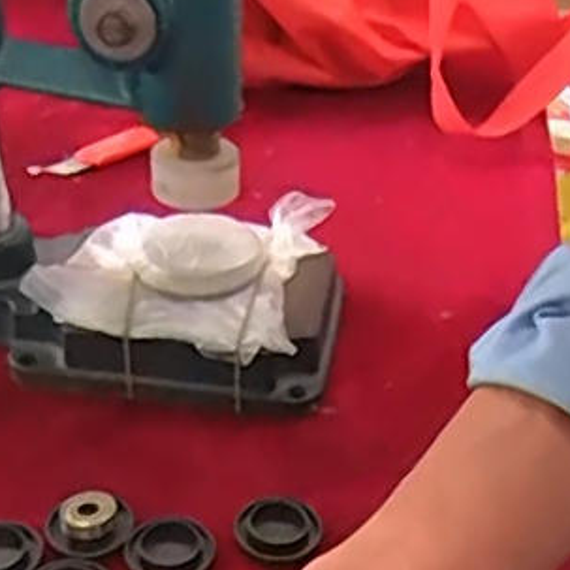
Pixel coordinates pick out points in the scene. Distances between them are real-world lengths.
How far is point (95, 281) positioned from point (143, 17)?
0.132 m

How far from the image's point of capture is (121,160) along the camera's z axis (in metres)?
0.678

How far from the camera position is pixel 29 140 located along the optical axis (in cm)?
67.5

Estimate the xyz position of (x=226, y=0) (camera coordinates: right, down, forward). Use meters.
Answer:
(-0.023, -0.111, 0.424)

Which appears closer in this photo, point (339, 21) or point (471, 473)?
point (471, 473)

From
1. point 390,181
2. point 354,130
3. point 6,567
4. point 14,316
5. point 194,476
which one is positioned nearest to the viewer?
point 6,567

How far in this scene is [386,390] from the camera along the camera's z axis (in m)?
0.490

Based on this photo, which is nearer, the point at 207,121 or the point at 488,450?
the point at 488,450

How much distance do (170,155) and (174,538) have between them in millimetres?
168

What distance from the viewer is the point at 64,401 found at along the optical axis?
0.476 meters

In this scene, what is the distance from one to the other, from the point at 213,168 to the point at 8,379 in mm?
139

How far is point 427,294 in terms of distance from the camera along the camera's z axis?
1.846 feet

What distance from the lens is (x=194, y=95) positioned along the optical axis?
1.439 ft

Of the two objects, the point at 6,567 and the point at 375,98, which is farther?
the point at 375,98

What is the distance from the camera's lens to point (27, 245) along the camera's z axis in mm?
511

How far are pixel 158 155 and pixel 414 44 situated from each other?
334mm

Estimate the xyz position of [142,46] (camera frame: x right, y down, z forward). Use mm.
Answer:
(-55, -92, 414)

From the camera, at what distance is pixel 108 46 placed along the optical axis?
1.345ft

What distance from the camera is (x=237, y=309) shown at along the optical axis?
48.0cm

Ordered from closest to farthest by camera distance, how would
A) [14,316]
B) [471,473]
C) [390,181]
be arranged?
[471,473] → [14,316] → [390,181]

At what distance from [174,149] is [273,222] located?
9.2 cm

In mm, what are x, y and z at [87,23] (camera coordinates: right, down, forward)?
(-76, -100, 412)

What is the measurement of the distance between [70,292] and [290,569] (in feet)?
0.545
